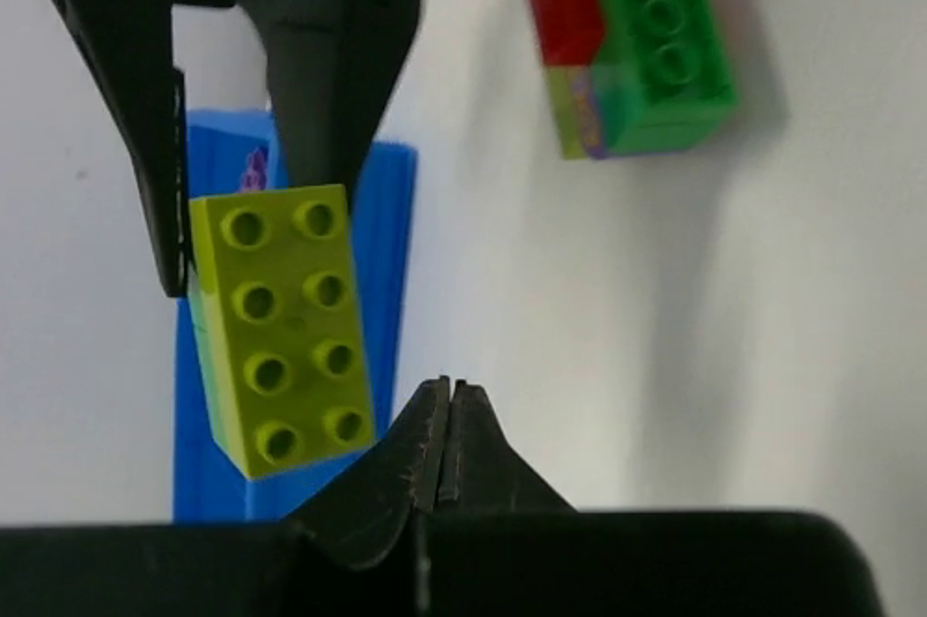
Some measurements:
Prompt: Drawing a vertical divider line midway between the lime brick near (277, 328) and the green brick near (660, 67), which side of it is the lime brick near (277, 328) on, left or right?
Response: left

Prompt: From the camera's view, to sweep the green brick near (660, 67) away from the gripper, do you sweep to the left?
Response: no

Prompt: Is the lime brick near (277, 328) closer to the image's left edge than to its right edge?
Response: yes

